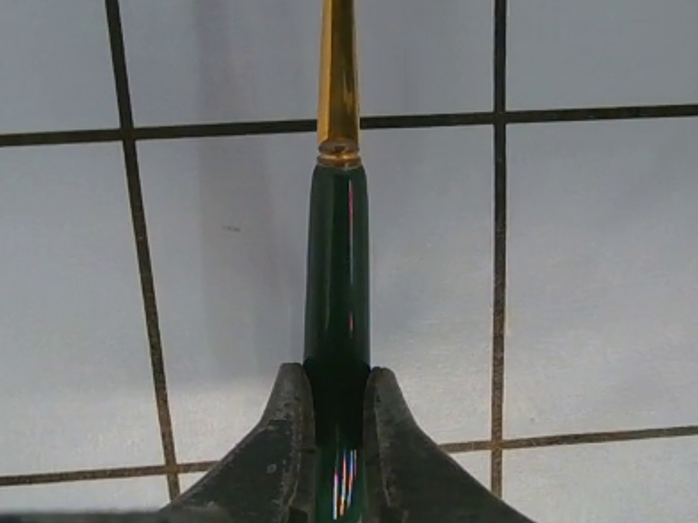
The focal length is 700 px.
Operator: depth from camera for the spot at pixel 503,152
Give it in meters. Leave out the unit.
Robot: 0.161
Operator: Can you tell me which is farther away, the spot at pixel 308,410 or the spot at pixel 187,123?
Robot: spot at pixel 187,123
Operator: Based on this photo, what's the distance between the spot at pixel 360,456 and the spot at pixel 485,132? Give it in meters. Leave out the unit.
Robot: 0.078
